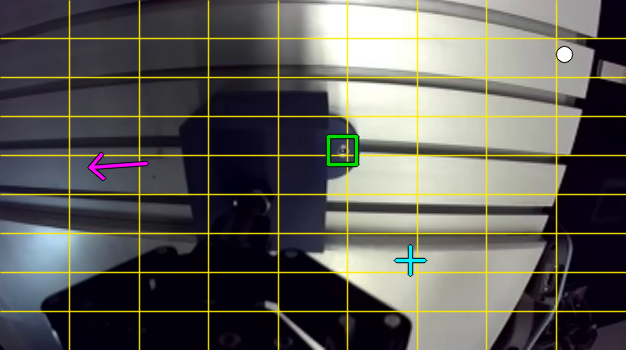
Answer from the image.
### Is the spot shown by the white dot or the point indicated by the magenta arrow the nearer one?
The spot shown by the white dot

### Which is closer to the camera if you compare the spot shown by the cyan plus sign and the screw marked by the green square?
The screw marked by the green square

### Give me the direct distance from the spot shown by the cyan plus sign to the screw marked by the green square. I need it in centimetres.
11.2 centimeters

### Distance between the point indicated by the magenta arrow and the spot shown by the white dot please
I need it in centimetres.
38.3 centimeters

